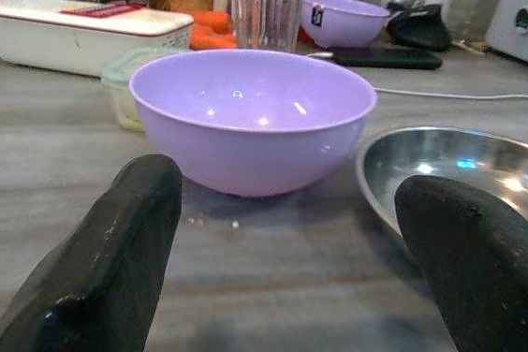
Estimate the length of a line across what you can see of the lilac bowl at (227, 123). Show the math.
True span ≈ 11.3 cm
Edge pixels: (142, 123), (364, 123)
Span in pixels = 364 − 142 = 222 px
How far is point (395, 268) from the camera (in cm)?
18.5
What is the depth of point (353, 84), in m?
0.242
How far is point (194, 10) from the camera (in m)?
0.588
